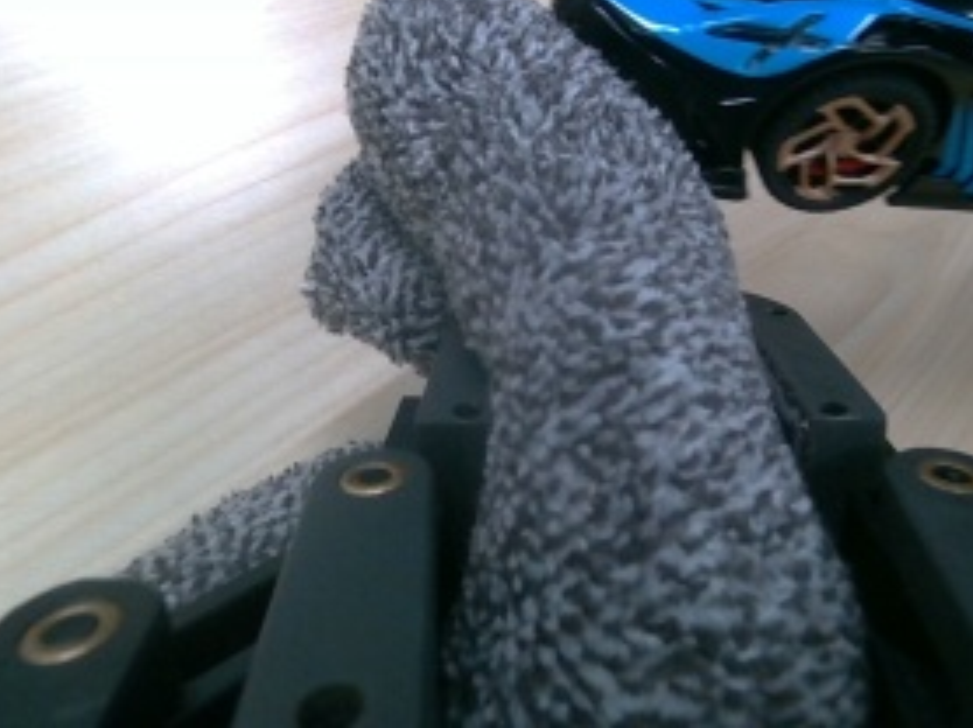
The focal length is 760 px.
In the real scene, the bronze-spoked wheel @ (848, 141) and the car @ (929, 47) are separated by 1.3 cm, point to point.
Edge to edge, the bronze-spoked wheel spans 2.1 cm.
Between the bronze-spoked wheel and the grey speckled cloth, the object deeper in the scene is the bronze-spoked wheel.
